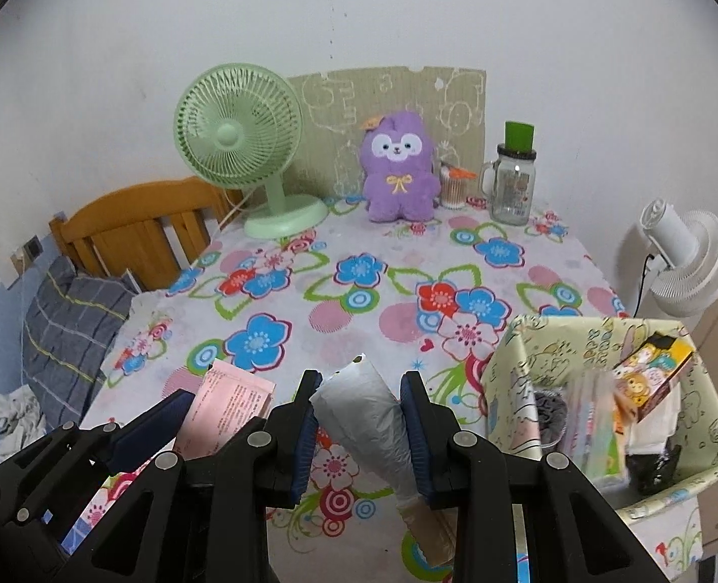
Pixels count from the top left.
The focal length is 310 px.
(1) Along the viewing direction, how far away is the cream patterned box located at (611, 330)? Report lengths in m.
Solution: Around 0.187m
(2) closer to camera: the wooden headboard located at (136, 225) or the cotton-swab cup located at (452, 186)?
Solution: The cotton-swab cup
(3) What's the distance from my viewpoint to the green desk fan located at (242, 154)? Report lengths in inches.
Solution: Around 16.3in
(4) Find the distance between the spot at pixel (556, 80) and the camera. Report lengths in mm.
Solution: Around 430mm
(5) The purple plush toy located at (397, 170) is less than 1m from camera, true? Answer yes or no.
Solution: Yes
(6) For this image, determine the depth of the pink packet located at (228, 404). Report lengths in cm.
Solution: Around 12.5cm
